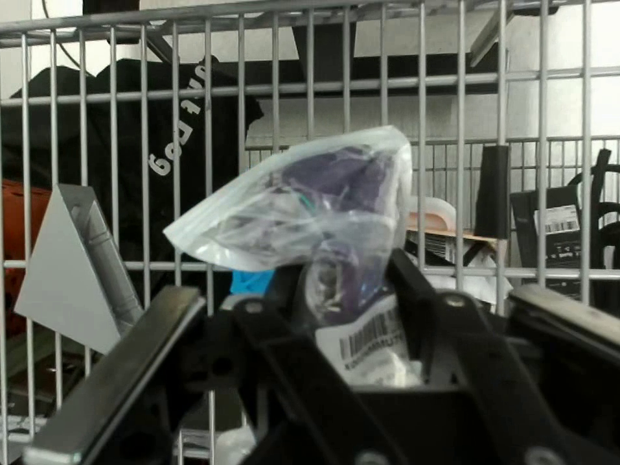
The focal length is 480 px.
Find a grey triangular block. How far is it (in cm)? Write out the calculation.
Pixel: (76, 299)
Edges: (34, 249), (131, 282)
Size in the image = sqrt((131 - 34)^2 + (282 - 249)^2) = 102 px
Actual size ≈ 5.6 cm
Depth = focal length * actual size / size in the image = 480 * 5.6 / 102 = 26.4 cm
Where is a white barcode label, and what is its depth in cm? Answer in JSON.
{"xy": [569, 226], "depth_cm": 69.3}
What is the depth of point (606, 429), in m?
0.100
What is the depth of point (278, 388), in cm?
9.2
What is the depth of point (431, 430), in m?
0.085
